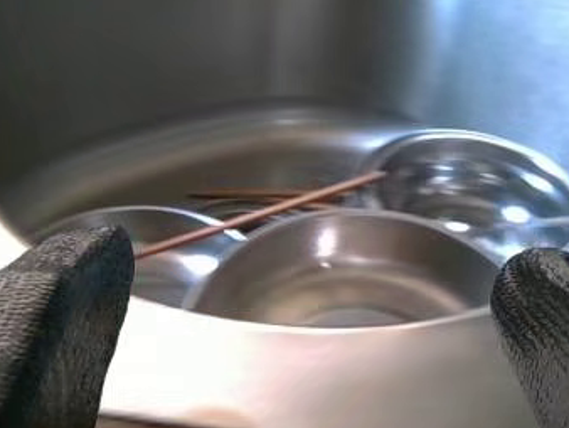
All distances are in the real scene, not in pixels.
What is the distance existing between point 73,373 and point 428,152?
1.432 feet

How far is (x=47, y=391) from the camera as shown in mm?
66

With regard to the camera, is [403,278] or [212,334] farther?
[403,278]

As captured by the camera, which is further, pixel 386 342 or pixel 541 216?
pixel 541 216

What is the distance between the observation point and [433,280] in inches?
15.46

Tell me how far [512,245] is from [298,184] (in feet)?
0.627

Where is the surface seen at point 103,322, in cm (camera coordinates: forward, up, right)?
(9.0, -1.4, -2.4)

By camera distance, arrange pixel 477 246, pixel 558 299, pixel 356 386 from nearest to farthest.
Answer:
pixel 558 299
pixel 356 386
pixel 477 246

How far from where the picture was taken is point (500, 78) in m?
0.546

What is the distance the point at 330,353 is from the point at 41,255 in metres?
0.055

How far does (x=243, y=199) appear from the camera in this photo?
54.7cm

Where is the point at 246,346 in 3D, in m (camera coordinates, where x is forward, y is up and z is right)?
(0.118, -0.023, -0.007)

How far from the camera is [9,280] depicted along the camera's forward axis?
75 mm

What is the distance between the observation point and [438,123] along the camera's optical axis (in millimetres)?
597

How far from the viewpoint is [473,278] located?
38.3cm

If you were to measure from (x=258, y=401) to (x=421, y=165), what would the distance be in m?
0.394

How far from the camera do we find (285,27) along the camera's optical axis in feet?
1.980

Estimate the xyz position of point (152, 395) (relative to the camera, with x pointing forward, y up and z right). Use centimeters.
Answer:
(10.9, -2.9, -2.1)

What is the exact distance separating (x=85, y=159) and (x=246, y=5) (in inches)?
7.54

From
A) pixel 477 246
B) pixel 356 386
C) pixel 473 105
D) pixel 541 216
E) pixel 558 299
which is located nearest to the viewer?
pixel 558 299

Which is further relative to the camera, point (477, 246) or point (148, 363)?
point (477, 246)

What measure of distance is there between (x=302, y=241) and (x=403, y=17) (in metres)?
0.275

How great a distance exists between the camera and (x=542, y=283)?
0.093 meters
